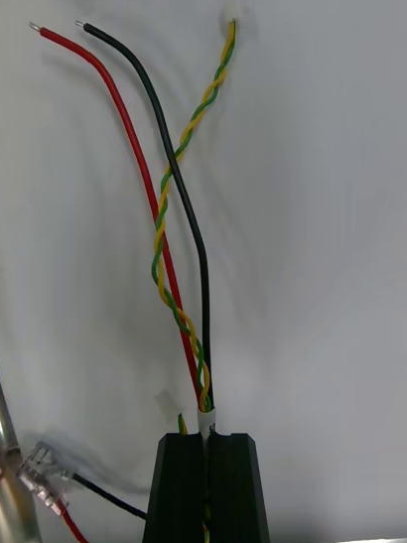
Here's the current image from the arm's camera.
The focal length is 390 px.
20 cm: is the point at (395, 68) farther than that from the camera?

no

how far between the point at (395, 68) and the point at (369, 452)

11.8 cm

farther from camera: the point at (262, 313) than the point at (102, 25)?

yes

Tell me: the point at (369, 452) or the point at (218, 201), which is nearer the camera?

the point at (218, 201)

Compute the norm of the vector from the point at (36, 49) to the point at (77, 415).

10.9 cm

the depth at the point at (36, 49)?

9.5 cm

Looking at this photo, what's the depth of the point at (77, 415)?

13.0 cm

